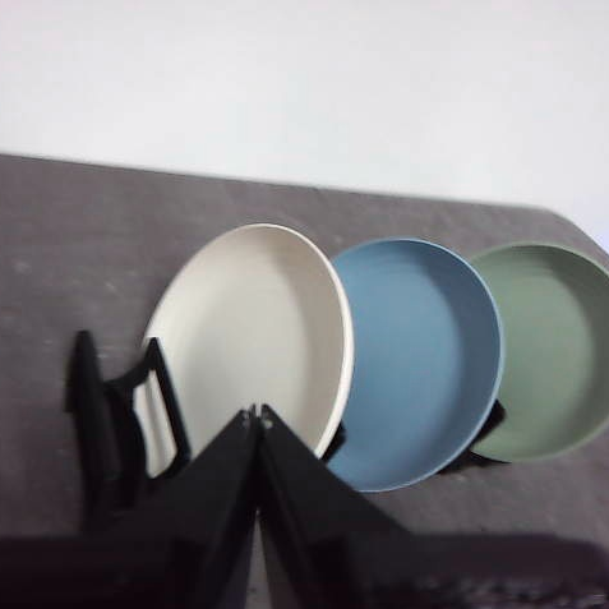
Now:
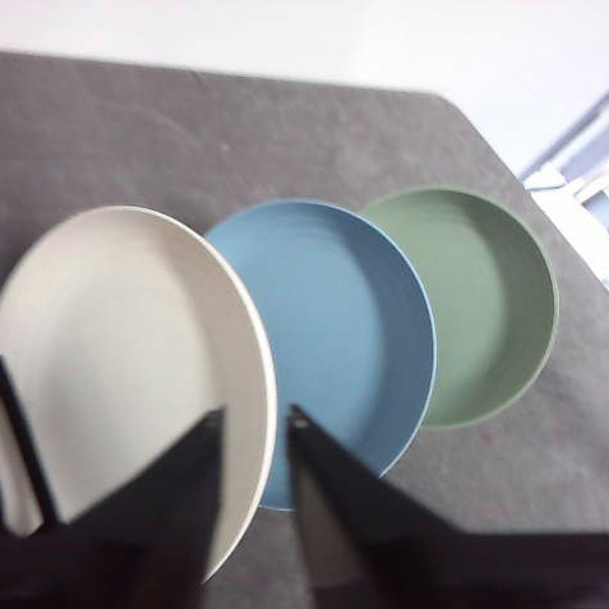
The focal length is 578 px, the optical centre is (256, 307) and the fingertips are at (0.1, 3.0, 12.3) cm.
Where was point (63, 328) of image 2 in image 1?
[201, 329]
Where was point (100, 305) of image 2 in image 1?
[229, 308]
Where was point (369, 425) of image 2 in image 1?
[448, 425]
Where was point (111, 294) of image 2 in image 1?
[238, 298]
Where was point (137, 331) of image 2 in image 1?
[255, 324]
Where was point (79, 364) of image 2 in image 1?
[211, 355]
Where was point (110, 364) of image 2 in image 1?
[233, 352]
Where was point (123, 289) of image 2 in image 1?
[247, 293]
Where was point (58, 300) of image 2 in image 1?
[199, 308]
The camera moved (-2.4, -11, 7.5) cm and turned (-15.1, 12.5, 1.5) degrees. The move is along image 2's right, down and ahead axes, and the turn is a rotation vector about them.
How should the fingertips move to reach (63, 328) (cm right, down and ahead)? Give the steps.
Same point in image 1: (201, 329)
Lens distortion: small
With the camera's turn undone = (201, 329) rotated by (15.1, -12.5, -1.5) degrees = (64, 174)
Parallax in y = 174 - 328 = -154 px
Pixels from centre = 174 - 307 = -133 px
Depth = (focal length * move down - pixels from centre * move ahead) / parallax = (578 * (-11) - (-133) * 7.5) / (-154) = (-6358 - (-997.5)) / (-154) = -5360.5 / (-154) = 34.8 cm
Right of the camera = (x - centre x) * depth / focal length = (63 - 256) * 34.8 / 578 = -11.6 cm
Down from the camera = (y - centre y) * depth / focal length = (328 - 307) * 34.8 / 578 = 1.3 cm
From the fingertips = (right, down, depth) - fingertips = (-11.6, 1.3, 34.8) - (0.1, 3.0, 12.3) = (-11.7, -1.7, 22.5) cm
Between the fingers? no
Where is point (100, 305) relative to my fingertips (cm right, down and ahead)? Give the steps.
Same point in image 1: (229, 308)
Lens distortion: small
With the camera's turn undone = (229, 308) rotated by (15.1, -12.5, -1.5) degrees = (93, 151)
Parallax in y = 151 - 305 = -154 px
Pixels from centre = 151 - 307 = -156 px
Depth = (focal length * move down - pixels from centre * move ahead) / parallax = (578 * (-11) - (-156) * 7.5) / (-154) = (-6358 - (-1170)) / (-154) = -5188 / (-154) = 33.7 cm
Right of the camera = (x - centre x) * depth / focal length = (100 - 256) * 33.7 / 578 = -9.1 cm
Down from the camera = (y - centre y) * depth / focal length = (305 - 307) * 33.7 / 578 = -0.1 cm
From the fingertips = (right, down, depth) - fingertips = (-9.1, -0.1, 33.7) - (0.1, 3.0, 12.3) = (-9.2, -3.1, 21.4) cm
Between the fingers? no
